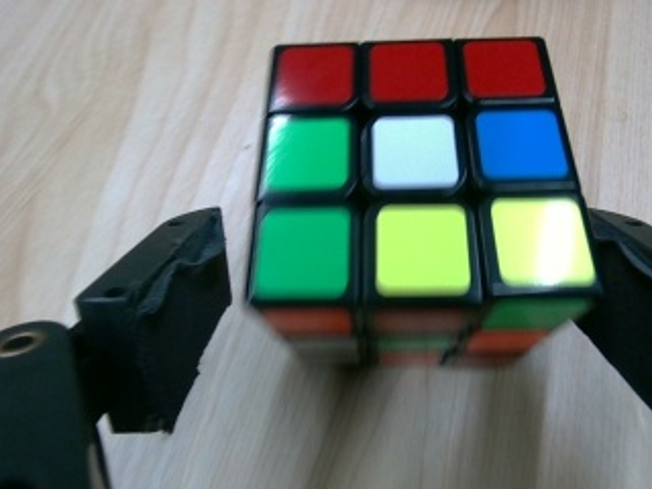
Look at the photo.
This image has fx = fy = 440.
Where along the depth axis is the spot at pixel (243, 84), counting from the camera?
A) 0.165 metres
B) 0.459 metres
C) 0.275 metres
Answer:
A
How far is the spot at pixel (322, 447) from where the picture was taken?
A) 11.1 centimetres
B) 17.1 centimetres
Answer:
A
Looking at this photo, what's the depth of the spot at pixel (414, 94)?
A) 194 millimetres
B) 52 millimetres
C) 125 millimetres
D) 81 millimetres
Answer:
D
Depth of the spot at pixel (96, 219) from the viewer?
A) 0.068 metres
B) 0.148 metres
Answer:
B
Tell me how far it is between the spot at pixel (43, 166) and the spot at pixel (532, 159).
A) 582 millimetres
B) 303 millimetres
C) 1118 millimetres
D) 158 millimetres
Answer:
D
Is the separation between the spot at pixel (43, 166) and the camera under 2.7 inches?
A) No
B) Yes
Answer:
A
